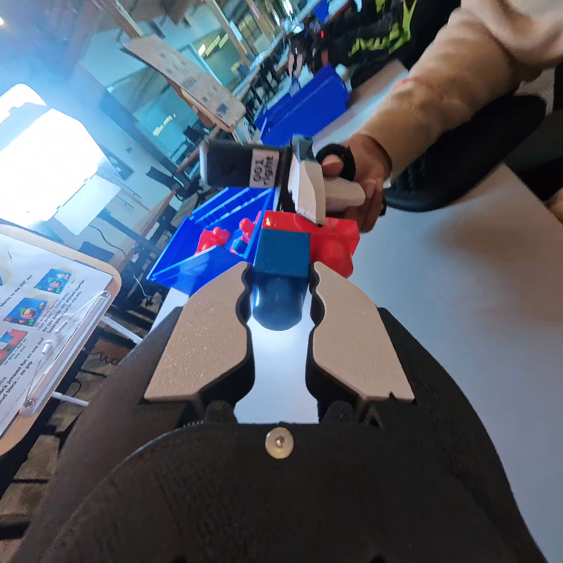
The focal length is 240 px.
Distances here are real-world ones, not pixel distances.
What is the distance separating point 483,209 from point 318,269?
236 millimetres

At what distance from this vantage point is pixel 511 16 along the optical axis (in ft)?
0.78

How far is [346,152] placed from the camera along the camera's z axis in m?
0.19

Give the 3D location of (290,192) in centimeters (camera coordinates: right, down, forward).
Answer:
(0.8, -7.3, 19.3)

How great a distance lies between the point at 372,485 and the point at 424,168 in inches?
14.01

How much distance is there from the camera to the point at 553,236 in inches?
7.60

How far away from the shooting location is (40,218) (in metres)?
0.60

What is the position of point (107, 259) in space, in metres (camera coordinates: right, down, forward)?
(-1.641, -0.218, 2.235)

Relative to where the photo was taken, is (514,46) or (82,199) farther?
(82,199)

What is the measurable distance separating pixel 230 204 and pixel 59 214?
0.48 metres

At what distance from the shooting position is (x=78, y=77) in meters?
4.29

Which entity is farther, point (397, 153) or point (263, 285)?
point (397, 153)

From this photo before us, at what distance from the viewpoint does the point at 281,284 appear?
124 millimetres

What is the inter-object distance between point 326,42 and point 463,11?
2.487ft

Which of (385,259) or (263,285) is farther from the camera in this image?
(385,259)

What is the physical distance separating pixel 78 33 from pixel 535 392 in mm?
6530

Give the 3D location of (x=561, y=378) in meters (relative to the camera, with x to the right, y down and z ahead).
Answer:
(0.178, 0.061, 0.150)

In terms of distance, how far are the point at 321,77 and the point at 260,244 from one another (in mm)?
964

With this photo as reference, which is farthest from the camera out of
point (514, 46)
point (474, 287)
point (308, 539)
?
point (514, 46)

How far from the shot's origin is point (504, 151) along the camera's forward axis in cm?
25.5

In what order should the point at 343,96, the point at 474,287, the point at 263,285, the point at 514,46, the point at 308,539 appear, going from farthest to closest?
1. the point at 343,96
2. the point at 514,46
3. the point at 474,287
4. the point at 263,285
5. the point at 308,539

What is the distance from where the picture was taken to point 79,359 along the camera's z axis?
1.36m

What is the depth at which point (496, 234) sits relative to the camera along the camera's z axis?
22.1 cm
